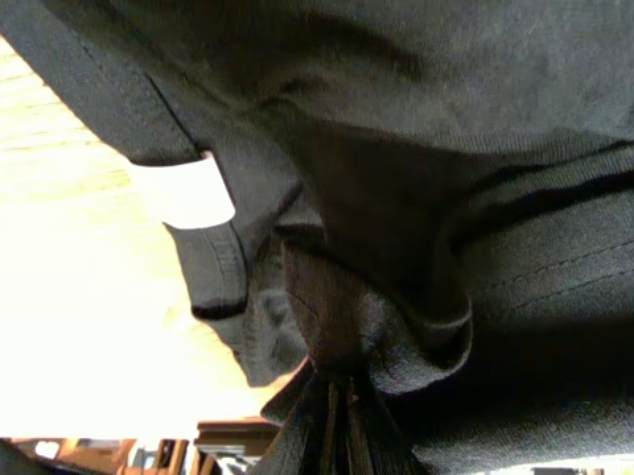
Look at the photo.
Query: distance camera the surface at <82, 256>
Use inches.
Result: around 7.8 in
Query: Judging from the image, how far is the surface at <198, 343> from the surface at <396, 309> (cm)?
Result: around 18.7 cm
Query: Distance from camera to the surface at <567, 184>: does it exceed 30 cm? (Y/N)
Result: N
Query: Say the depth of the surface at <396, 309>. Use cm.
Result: around 10.5 cm
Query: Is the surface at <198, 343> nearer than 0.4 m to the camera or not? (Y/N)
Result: Y
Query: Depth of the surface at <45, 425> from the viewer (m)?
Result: around 0.489 m
